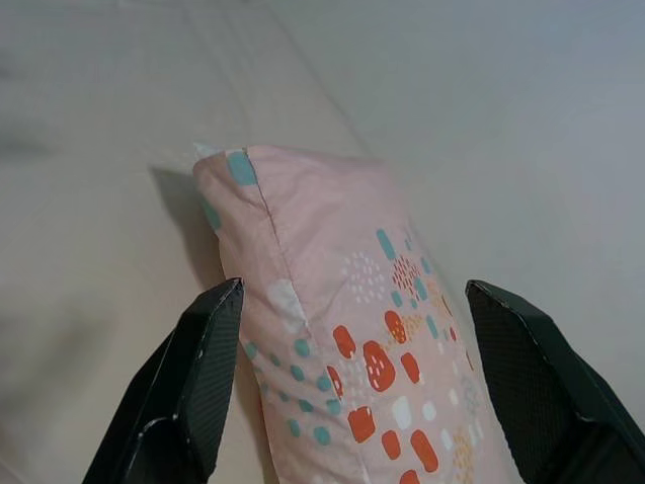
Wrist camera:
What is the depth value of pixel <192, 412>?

7.2 cm.

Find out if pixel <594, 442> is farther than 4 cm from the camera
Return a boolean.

True

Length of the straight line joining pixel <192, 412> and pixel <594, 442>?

6.6 cm.

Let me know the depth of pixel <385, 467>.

35.9 cm.

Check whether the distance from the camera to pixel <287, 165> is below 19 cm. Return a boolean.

False

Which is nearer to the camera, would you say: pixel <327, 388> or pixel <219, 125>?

Pixel <327, 388>.

